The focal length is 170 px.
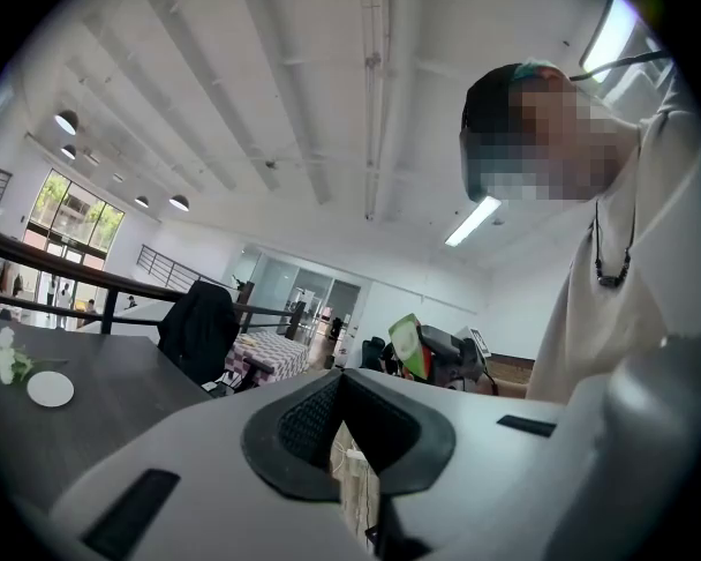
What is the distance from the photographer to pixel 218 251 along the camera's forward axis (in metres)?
3.990

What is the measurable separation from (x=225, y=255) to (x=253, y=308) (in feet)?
10.828

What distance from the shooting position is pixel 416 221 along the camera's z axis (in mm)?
3253

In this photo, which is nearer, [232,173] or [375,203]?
[375,203]

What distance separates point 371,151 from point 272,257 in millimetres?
4325

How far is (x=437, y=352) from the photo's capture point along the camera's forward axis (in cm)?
23.7

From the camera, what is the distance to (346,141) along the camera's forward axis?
222.0 cm

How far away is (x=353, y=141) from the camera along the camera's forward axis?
219.1 cm

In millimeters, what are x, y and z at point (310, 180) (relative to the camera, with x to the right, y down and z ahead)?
(-748, -1913, 3020)

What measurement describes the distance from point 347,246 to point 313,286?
2.165 metres

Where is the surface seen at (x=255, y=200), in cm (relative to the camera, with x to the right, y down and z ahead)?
(-252.3, -216.1, 406.2)

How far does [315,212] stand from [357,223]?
1044 millimetres

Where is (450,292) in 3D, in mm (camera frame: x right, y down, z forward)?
(1978, 234, 3192)

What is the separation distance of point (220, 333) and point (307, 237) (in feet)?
10.017

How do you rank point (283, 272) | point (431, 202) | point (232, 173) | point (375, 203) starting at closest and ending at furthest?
point (431, 202) < point (375, 203) < point (232, 173) < point (283, 272)

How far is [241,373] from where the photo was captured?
45.54 inches

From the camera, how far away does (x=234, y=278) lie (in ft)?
14.444

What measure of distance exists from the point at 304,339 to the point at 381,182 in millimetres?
4568

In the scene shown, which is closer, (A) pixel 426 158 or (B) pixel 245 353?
(B) pixel 245 353

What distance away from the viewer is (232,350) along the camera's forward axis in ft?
3.887

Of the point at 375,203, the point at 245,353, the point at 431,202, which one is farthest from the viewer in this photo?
the point at 375,203

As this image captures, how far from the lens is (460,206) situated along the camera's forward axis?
2.460 meters
